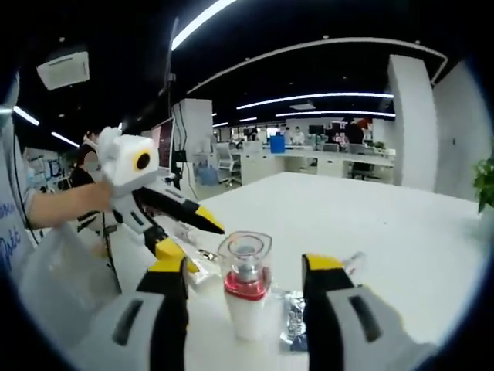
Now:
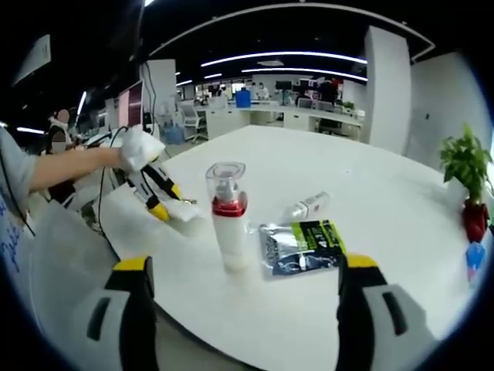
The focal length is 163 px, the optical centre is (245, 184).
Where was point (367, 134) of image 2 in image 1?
[398, 173]
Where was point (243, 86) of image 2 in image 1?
[277, 131]
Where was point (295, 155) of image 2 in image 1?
[330, 207]
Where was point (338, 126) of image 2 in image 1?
[370, 168]
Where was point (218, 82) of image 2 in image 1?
[254, 126]
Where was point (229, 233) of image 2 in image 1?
[244, 312]
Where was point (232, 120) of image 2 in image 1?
[266, 165]
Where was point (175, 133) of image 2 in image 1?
[209, 174]
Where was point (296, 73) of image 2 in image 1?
[328, 116]
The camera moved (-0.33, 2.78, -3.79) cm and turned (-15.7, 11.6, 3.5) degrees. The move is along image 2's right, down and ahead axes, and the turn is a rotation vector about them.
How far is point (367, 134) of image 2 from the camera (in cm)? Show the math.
Same point in image 1: (398, 173)
Lens distortion: too large to triangulate
Depth by eye: about 199.5 cm
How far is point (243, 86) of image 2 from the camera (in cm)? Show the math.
Same point in image 1: (277, 131)
Lens distortion: too large to triangulate
Depth by eye: about 472.6 cm
